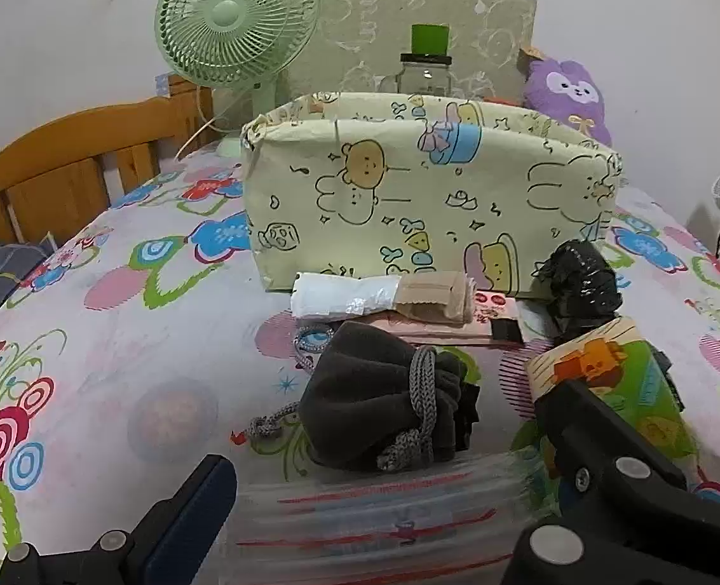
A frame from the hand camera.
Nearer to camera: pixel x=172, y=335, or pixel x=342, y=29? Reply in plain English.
Pixel x=172, y=335 is in front.
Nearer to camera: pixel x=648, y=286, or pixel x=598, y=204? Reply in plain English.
Pixel x=598, y=204 is in front.
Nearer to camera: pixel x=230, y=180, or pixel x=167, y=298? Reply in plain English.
Pixel x=167, y=298 is in front.
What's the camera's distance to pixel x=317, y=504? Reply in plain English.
Roughly 118 millimetres from the viewpoint.
